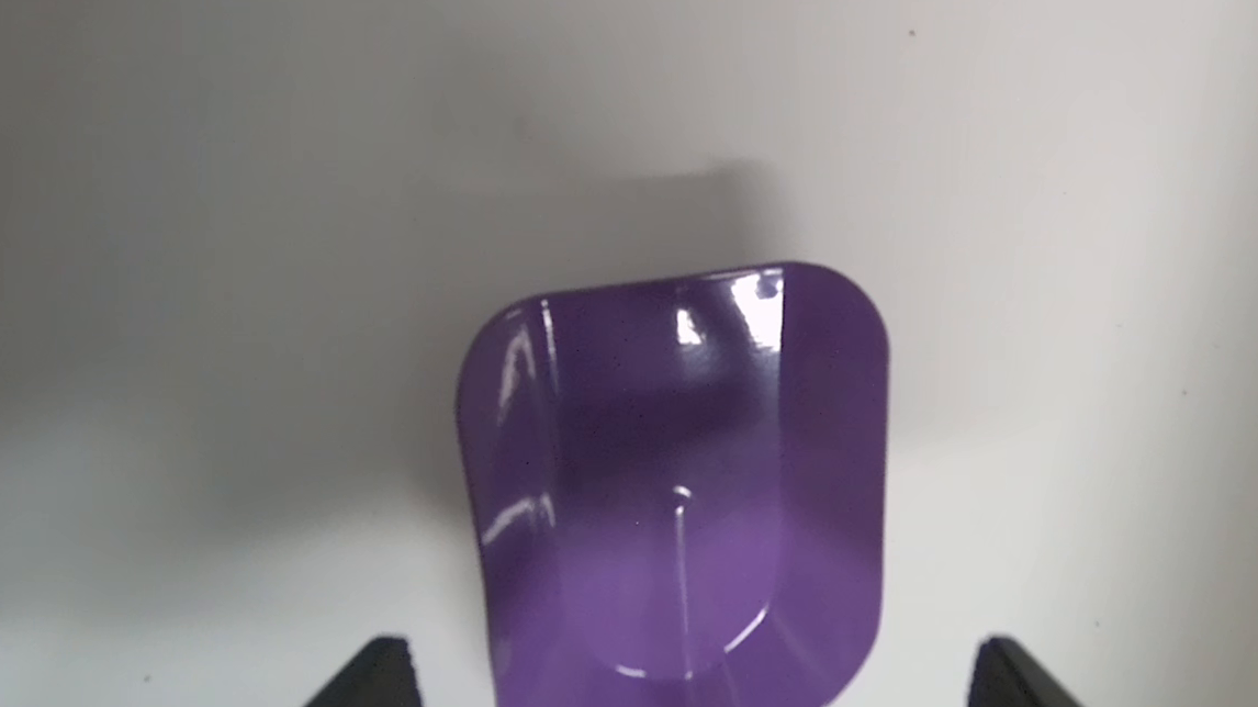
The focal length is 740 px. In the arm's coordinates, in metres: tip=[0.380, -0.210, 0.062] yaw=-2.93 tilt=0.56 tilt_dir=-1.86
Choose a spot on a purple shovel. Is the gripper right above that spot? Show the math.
Purple shovel: at (671, 414)
Going straight down, the gripper lands at: (631, 568)
Gap right in the image ≈ 0.006 m
Gap up in the image ≈ 0.025 m
Image right, in the arm's axes = (cos(yaw), sin(yaw)) = (cos(-2.93), sin(-2.93)) = (-0.978, -0.210)
Image up, in the arm's axes = (-sin(yaw), cos(yaw)) = (0.210, -0.978)
Move = gap right × image right + gap up × image up = 0.006 × (-0.978, -0.210) + 0.025 × (0.210, -0.978) = (-0.001, -0.026) m
New position = tip + move = (0.380, -0.210) + (-0.001, -0.026) = (0.379, -0.236) m
Distance to move = √((-0.001)² + (-0.026)²) = 0.026 m
Lined up (within 0.02 m)? 0.026 ≥ 0.02, so no
